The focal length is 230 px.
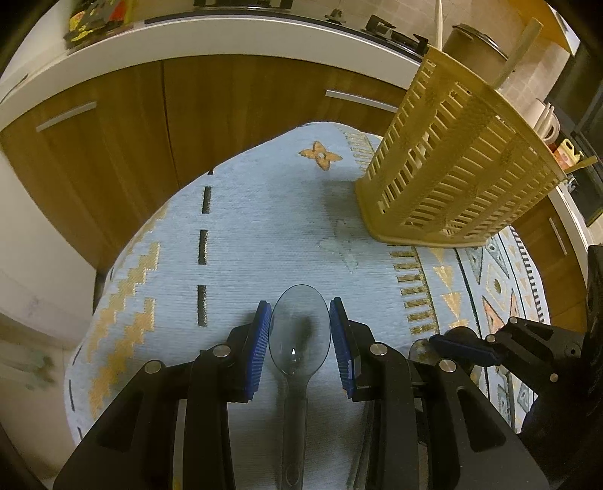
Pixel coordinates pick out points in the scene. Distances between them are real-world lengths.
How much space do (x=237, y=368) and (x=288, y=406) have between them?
0.061 meters

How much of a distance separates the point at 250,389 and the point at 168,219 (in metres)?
0.135

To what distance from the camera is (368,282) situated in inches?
6.35

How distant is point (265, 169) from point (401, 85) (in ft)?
0.854

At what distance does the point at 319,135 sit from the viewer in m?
0.232

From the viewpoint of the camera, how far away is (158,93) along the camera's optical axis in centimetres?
21.2

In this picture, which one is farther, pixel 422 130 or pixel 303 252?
pixel 303 252

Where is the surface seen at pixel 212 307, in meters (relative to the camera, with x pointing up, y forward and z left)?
(-0.035, 0.131, 0.054)

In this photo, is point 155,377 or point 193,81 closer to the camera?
point 155,377

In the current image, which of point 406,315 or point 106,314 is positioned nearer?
point 106,314

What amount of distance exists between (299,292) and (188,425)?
0.308ft

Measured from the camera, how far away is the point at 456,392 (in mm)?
51

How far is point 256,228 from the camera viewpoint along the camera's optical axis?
16.2 centimetres

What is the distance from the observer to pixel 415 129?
117mm

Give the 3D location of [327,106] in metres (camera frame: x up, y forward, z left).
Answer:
(0.216, 0.302, -0.040)

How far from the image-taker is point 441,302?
0.167m

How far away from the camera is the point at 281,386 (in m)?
0.117

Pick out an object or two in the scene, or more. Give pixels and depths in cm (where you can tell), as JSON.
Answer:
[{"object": "clear plastic spoon", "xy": [299, 332]}, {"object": "patterned cloth", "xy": [263, 225], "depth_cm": 16.4}, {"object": "yellow slatted utensil basket", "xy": [459, 181], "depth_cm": 11.6}, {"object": "white counter", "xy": [225, 34]}]
